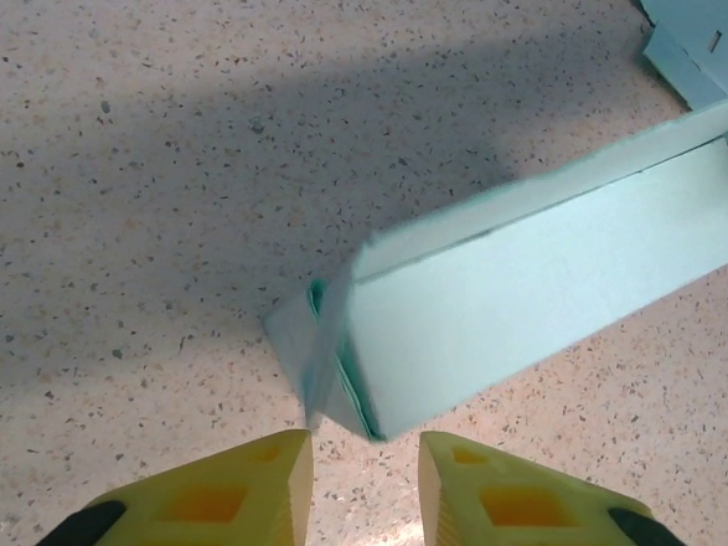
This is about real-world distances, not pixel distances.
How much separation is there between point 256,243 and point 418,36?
0.14 m

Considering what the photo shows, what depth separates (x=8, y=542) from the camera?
17.2cm

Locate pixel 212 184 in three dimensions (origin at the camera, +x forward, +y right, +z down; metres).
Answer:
(0.214, -0.067, -0.039)

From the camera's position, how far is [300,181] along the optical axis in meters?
0.23

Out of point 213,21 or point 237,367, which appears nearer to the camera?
point 237,367

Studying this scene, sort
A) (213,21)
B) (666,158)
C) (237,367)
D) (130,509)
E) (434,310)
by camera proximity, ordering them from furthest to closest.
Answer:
1. (213,21)
2. (237,367)
3. (666,158)
4. (434,310)
5. (130,509)

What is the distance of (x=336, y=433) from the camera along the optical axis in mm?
211

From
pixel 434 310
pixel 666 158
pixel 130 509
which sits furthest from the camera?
pixel 666 158

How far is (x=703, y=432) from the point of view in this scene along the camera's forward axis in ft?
0.88

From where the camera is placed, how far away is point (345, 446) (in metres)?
0.21

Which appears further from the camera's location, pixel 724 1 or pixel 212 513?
pixel 724 1

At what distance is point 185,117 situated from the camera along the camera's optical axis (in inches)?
8.45

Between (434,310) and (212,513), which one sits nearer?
(212,513)

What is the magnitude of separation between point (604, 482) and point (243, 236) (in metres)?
0.22

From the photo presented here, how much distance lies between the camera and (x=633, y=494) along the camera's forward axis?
25.0cm

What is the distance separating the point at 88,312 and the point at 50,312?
14mm

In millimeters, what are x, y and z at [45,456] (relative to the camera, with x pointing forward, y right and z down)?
(180, -121, 69)

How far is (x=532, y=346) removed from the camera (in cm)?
13.0

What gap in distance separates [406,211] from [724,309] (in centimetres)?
20.8

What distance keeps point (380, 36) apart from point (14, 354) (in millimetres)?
220

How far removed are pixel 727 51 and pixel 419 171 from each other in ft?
0.82

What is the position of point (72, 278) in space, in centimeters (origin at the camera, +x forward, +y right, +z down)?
(19.2, -11.7, 0.2)

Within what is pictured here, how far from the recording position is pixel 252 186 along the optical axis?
0.717ft
